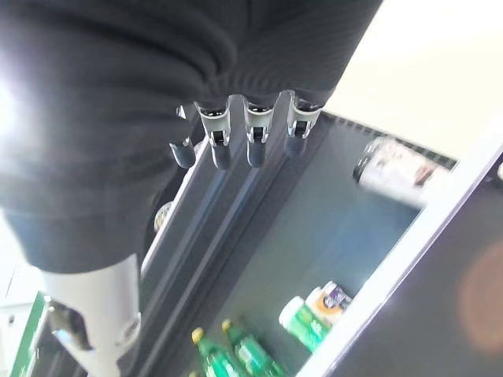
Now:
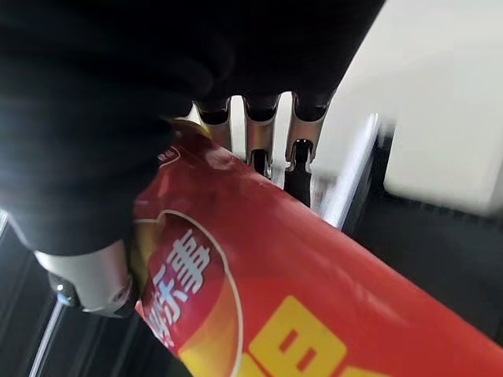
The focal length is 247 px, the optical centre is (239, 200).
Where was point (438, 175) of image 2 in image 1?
out of view
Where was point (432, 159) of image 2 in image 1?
out of view
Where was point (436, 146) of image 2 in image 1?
out of view
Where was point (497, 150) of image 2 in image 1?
out of view
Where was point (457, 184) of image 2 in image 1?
out of view
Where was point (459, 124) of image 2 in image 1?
out of view
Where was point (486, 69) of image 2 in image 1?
out of view
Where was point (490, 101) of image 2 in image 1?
out of view
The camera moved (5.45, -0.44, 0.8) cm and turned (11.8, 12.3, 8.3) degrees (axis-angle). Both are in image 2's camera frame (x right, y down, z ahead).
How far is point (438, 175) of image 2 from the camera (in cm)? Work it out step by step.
Same point in image 1: out of view, so can't triangulate
Estimated depth ≈ 52.1 cm
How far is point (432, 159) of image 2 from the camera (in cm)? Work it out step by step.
Same point in image 1: out of view, so can't triangulate
Estimated depth ≈ 53.4 cm
